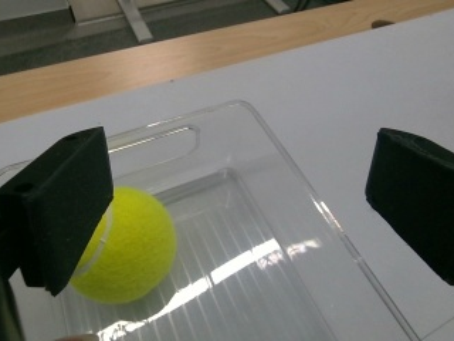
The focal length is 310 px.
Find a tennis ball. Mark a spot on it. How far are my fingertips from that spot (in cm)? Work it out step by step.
Where the fingertips would meet: at (233, 157), depth ≈ 10.8 cm
Tennis ball: at (125, 264), depth ≈ 15.6 cm
Forward = object depth - fingertip depth = 15.6 - 10.8 = 4.8 cm
Right of the fingertips ≈ -5.3 cm
Down from the fingertips ≈ 5.2 cm
Total distance = √(forward² + right² + down²) = √(4.8² + (-5.3)² + 5.2²) = 8.8 cm
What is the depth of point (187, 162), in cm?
26.5
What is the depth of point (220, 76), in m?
0.34
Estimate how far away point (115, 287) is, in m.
0.16
